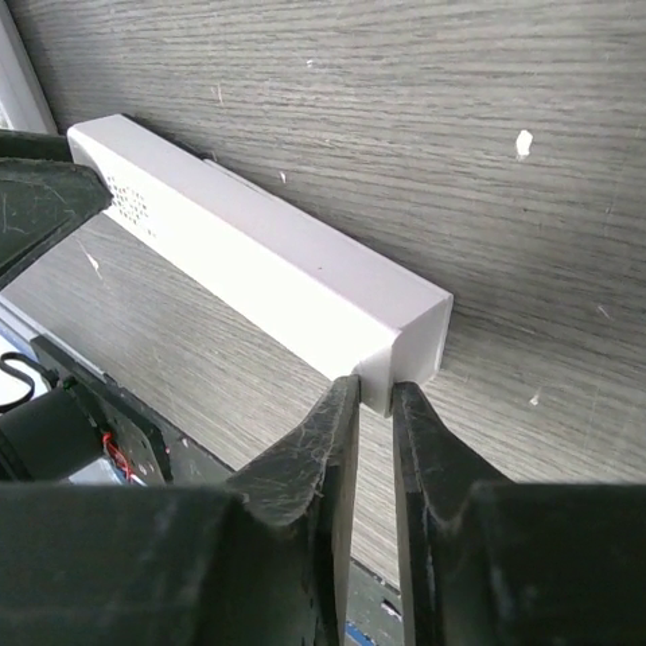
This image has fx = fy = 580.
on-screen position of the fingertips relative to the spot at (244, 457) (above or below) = above
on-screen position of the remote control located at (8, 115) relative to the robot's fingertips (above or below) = above
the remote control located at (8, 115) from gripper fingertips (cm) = 21.1
